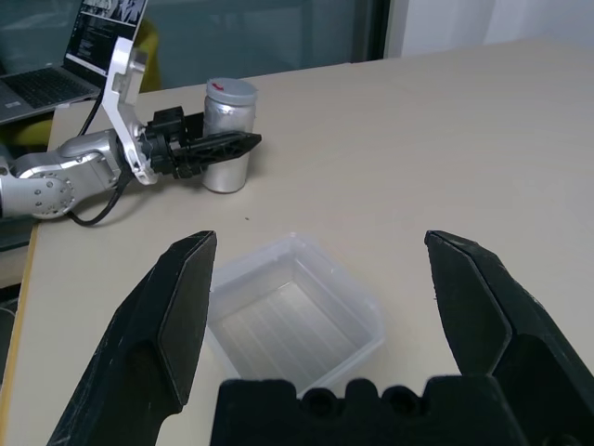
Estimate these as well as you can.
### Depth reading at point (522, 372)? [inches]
Looks like 3.0in.

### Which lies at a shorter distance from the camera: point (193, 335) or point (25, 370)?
Pretty sure it's point (193, 335).

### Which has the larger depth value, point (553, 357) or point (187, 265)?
That's point (187, 265).

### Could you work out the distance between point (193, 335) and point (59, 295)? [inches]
It comes to 10.6in.

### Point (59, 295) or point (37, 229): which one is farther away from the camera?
I'd go with point (37, 229).

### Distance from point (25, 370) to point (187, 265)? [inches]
That's roughly 9.3in.

